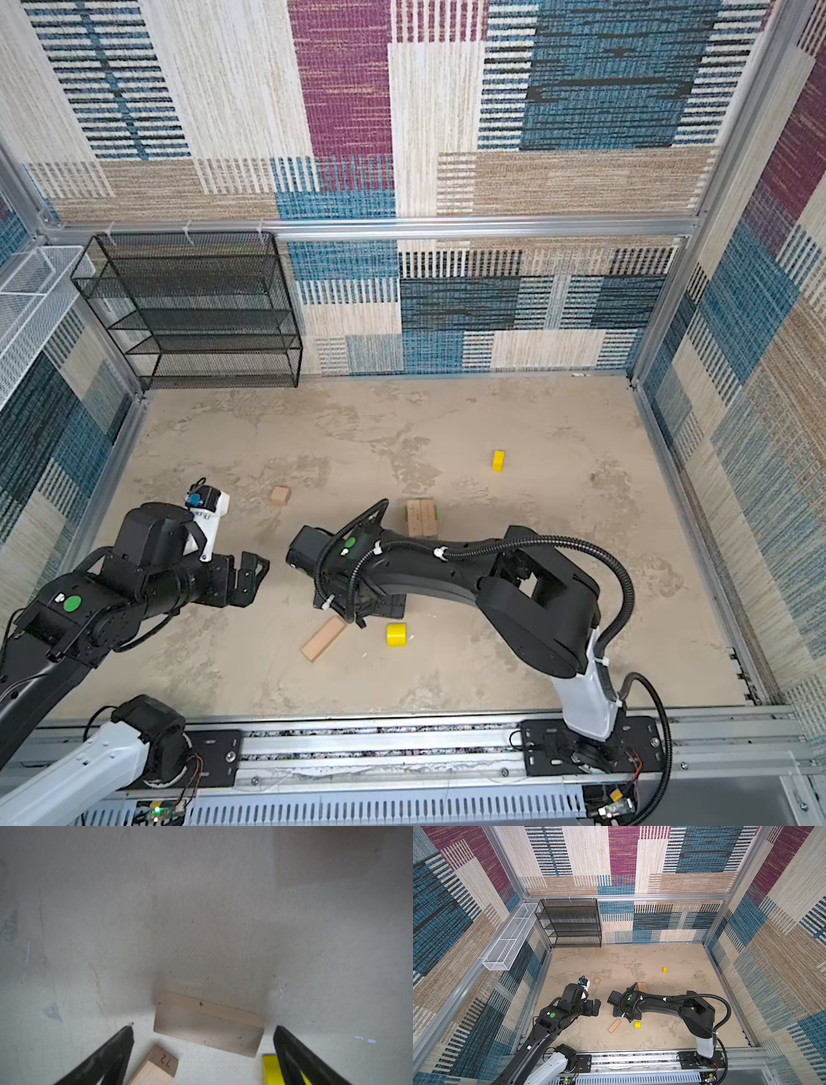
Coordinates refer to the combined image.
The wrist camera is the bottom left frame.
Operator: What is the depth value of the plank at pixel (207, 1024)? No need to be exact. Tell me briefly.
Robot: From where the picture was taken, the plank at pixel (207, 1024) is about 10cm away.
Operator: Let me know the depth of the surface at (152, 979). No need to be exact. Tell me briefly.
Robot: The surface at (152, 979) has a depth from the camera of 11cm.
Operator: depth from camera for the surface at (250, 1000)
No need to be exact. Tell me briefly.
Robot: The camera is separated from the surface at (250, 1000) by 11cm.
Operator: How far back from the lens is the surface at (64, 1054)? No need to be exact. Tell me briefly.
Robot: The surface at (64, 1054) appears at a camera distance of 14cm.
